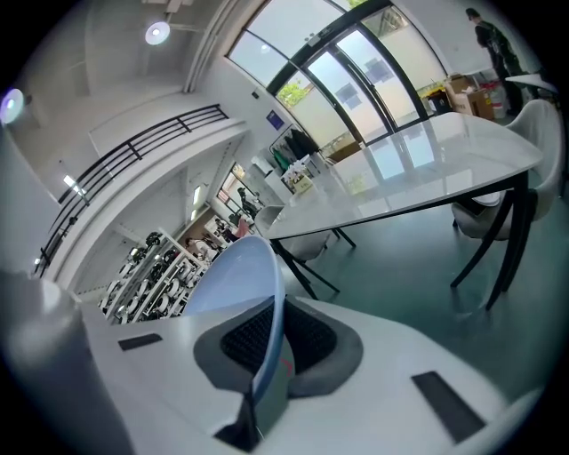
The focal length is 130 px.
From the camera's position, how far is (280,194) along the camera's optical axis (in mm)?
3794

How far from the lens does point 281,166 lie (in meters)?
3.28

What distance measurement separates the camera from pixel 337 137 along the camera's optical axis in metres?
2.71

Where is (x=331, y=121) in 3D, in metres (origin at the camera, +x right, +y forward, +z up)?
(1.080, 2.511, 2.519)

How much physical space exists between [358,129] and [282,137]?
1794 mm

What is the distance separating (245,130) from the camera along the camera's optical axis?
307.6 centimetres

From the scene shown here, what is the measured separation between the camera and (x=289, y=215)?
75.7 cm

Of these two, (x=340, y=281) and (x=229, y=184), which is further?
(x=229, y=184)

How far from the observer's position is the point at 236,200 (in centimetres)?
591.8

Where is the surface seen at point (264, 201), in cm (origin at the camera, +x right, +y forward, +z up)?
(-66.3, 441.5, 97.4)

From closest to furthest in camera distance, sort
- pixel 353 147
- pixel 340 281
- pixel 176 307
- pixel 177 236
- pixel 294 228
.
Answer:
pixel 294 228 < pixel 340 281 < pixel 176 307 < pixel 353 147 < pixel 177 236

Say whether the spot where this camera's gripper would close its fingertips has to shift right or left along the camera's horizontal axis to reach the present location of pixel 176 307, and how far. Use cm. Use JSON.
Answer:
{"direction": "left", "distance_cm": 173.3}

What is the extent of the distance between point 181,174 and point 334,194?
3.69 meters

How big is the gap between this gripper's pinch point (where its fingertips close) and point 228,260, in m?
0.14

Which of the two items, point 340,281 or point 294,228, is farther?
point 340,281

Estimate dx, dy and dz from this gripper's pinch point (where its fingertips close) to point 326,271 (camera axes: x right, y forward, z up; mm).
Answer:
(400, 1081, -329)

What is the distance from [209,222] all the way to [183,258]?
4406 mm

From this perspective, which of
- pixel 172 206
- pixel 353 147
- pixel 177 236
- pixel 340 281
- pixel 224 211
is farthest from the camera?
pixel 224 211

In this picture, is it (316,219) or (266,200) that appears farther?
(266,200)

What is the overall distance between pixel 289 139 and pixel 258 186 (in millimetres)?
1753

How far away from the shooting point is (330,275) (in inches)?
44.55

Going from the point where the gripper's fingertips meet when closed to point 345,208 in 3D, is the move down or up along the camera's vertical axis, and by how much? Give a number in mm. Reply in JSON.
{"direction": "up", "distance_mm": 125}

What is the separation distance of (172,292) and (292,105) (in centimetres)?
460.5

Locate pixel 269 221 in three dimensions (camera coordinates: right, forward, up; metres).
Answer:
(-0.126, 1.164, 0.075)

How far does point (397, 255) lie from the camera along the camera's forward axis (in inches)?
31.18

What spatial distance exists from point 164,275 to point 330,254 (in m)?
2.45

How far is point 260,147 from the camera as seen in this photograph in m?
3.46
